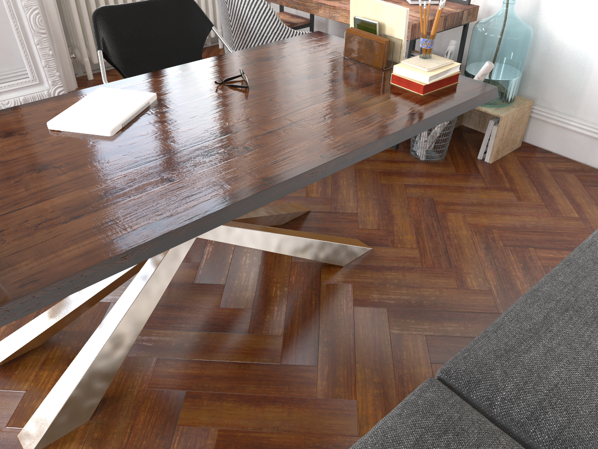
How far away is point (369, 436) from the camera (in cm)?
123

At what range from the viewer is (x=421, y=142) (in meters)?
2.98

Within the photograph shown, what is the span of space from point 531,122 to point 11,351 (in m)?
3.03

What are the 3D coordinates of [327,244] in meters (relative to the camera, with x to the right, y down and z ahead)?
(0.12, 0.04, 2.24)

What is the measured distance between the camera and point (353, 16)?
2230 millimetres

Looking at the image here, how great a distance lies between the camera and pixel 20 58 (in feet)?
11.8

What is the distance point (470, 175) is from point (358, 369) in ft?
5.12

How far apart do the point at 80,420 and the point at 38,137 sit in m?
0.90

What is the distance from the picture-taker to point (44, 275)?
1085mm

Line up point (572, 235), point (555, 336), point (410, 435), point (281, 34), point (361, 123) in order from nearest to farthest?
point (410, 435), point (555, 336), point (361, 123), point (572, 235), point (281, 34)

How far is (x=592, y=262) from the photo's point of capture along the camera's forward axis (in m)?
1.72

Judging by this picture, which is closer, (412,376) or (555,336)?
(555,336)

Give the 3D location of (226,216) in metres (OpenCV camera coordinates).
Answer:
(-0.18, -0.05, 1.30)

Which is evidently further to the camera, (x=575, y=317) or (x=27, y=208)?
(x=575, y=317)

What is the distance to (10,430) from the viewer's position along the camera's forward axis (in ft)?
5.34

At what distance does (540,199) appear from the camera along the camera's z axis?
8.97ft

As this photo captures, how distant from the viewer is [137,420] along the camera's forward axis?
1661 mm

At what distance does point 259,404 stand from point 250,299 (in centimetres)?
50

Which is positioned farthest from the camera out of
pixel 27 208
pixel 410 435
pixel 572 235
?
pixel 572 235

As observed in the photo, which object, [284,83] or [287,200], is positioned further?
[287,200]

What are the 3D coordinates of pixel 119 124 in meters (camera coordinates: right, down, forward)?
(-0.57, -0.35, 1.64)

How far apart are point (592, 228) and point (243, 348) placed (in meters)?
1.80

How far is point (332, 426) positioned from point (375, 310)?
1.83 feet
